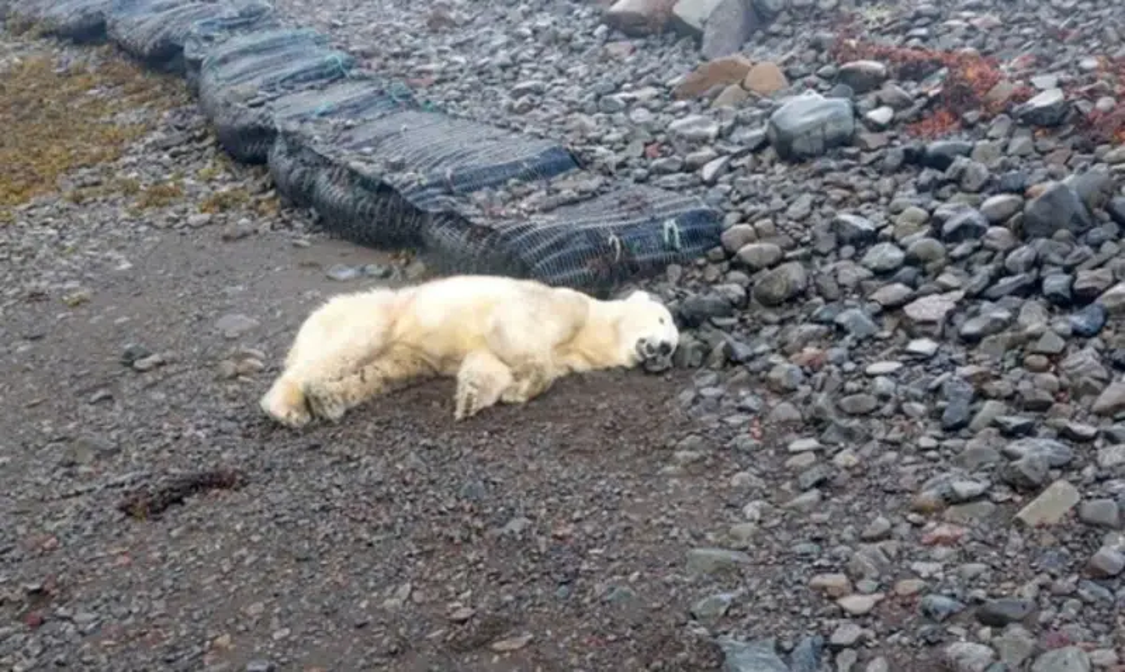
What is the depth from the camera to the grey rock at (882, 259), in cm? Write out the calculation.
Edges: (861, 258), (905, 258)
True span across the line of sight ≈ 22.8 cm
Span in pixels = 905 - 861 = 44 px
Focal length ≈ 1380 px
Distance from the camera = focal length · true span / span in pixels = 1380 · 22.8 / 44 = 715.1 cm
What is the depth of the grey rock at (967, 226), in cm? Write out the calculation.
Edges: (939, 232), (988, 222)
True span across the line of sight ≈ 25.6 cm
Span in pixels = √((988 - 939)² + (232 - 222)²) = 50 px
Distance from the camera = focal length · true span / span in pixels = 1380 · 25.6 / 50 = 706.6 cm
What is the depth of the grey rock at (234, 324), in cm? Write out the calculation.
Edges: (220, 334), (251, 317)
True span across the line of sight ≈ 21.3 cm
Span in pixels = √((251 - 220)² + (334 - 317)²) = 35 px
Distance from the camera = focal length · true span / span in pixels = 1380 · 21.3 / 35 = 839.8 cm
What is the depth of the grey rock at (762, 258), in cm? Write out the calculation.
Edges: (735, 260), (782, 249)
True span across the line of sight ≈ 26.0 cm
Span in pixels = √((782 - 735)² + (260 - 249)²) = 48 px
Distance from the camera = focal length · true span / span in pixels = 1380 · 26.0 / 48 = 747.5 cm
